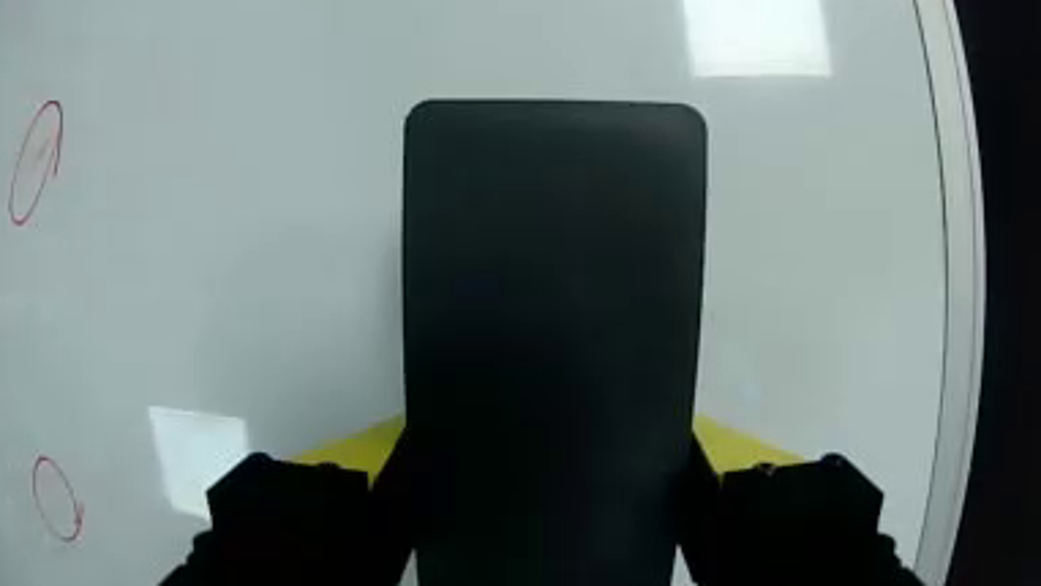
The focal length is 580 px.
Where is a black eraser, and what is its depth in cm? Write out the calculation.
Location: (549, 377)
Endpoints: (405, 372), (693, 394)
Span in pixels = √((693 - 405)² + (394 - 372)²) = 289 px
Real span ≈ 4.8 cm
Distance from the camera = focal length · real span / span in pixels = 580 · 4.8 / 289 = 9.6 cm
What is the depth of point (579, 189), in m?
0.089
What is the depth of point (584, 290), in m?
0.089
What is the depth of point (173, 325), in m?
0.164
